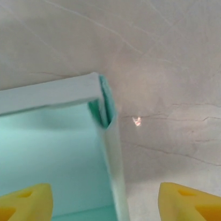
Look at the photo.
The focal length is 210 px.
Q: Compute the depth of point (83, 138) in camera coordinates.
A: approximately 0.120 m
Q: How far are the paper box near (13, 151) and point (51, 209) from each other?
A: approximately 0.043 m
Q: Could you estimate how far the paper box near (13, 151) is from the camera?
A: approximately 0.116 m
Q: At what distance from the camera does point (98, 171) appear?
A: approximately 0.133 m
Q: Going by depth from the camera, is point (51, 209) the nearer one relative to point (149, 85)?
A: yes
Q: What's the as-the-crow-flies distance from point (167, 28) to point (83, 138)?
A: approximately 0.071 m
